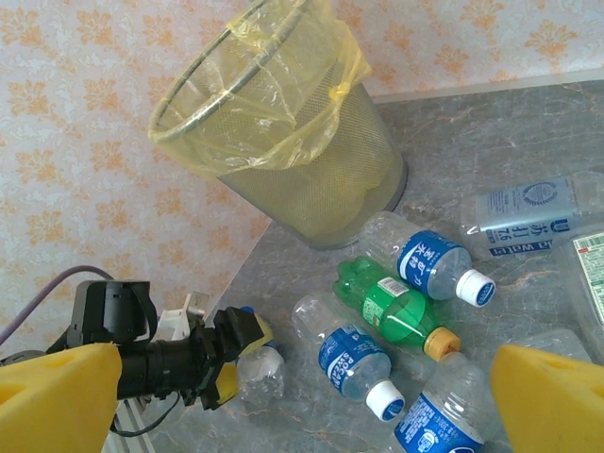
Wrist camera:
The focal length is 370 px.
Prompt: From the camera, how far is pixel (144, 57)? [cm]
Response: Around 59.4 centimetres.

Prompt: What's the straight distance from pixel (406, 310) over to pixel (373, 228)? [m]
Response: Around 0.114 metres.

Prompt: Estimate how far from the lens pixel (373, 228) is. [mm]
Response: Approximately 442 millimetres.

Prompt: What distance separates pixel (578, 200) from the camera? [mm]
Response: 316 millimetres from the camera.

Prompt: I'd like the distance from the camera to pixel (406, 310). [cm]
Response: The camera is 36.1 centimetres from pixel (406, 310).

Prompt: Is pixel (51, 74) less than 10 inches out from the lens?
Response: no

